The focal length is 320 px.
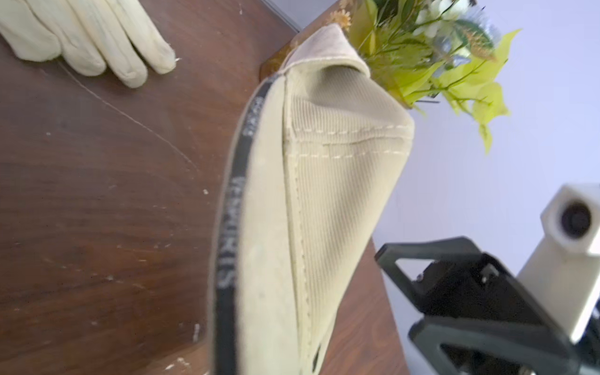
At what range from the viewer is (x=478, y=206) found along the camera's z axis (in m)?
0.60

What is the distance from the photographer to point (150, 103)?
0.914 ft

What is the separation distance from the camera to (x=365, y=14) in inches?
15.61

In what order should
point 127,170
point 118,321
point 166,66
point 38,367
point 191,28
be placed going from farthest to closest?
point 191,28 → point 166,66 → point 127,170 → point 118,321 → point 38,367

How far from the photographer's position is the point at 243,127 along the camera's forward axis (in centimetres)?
9.0

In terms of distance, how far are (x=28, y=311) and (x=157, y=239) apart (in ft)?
0.30

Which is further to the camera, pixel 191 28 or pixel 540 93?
pixel 540 93

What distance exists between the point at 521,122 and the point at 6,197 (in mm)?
693

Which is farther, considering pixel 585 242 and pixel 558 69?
pixel 558 69

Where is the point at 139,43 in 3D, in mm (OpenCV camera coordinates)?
(-141, -117, 280)

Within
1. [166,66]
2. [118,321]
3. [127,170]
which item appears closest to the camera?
[118,321]

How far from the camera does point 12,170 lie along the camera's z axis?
17.6cm

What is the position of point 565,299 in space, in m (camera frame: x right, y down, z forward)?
(0.152, 0.061, 0.188)

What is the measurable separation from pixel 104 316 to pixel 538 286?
27.8 centimetres

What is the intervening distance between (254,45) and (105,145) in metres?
0.31

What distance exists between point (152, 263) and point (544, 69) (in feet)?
2.18

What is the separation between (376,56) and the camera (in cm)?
41.3

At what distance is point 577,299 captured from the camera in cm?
18.1

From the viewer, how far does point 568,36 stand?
0.56 metres

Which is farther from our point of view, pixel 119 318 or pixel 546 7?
pixel 546 7

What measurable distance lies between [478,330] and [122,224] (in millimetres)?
233

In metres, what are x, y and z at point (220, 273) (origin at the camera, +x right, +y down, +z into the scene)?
(-0.016, 0.017, 0.063)

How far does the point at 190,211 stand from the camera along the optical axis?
27.8 cm
